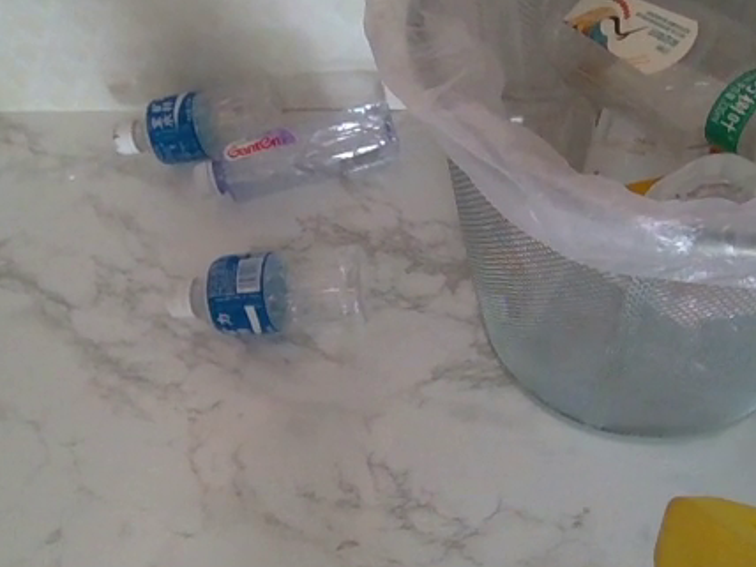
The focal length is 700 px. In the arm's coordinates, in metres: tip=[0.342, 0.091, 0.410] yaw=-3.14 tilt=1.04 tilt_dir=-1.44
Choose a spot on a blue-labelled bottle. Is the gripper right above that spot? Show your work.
Blue-labelled bottle: at (267, 294)
Where the gripper would land: below the picture
Offset right in the picture ≈ -0.114 m
Offset up in the picture ≈ 0.252 m
Picture right, in the arm's axes = (cos(yaw), sin(yaw)) = (cos(-3.14), sin(-3.14)) = (-1.000, -0.002)
Picture up, in the arm's axes = (-sin(yaw), cos(yaw)) = (0.002, -1.000)
Move = offset right · picture right + offset up · picture up = -0.114 · (-1.000, -0.002) + 0.252 · (0.002, -1.000) = (0.115, -0.252) m
Goal = tip + move = (0.342, 0.091) + (0.115, -0.252) = (0.457, -0.161) m
Distance to move = √(0.115² + (-0.252)²) = 0.277 m
Lined up (within 0.02 m)? 0.277 ≥ 0.02, so no
